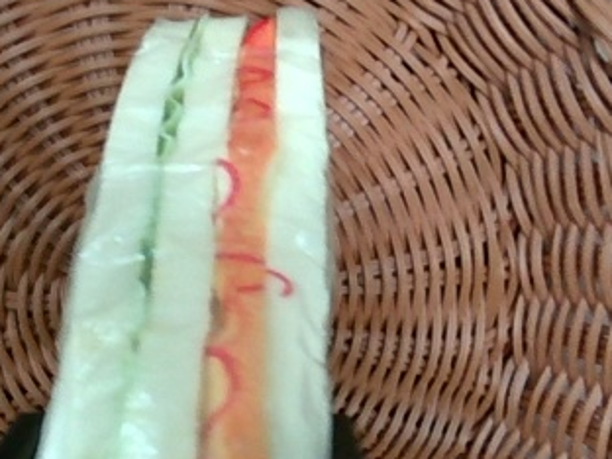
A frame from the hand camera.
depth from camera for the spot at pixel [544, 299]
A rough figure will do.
That's 23 cm.
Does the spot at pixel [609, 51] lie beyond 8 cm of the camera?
Yep
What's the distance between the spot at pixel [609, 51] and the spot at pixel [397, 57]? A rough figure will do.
They're about 6 cm apart.
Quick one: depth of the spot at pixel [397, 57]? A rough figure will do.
It's roughly 22 cm from the lens.
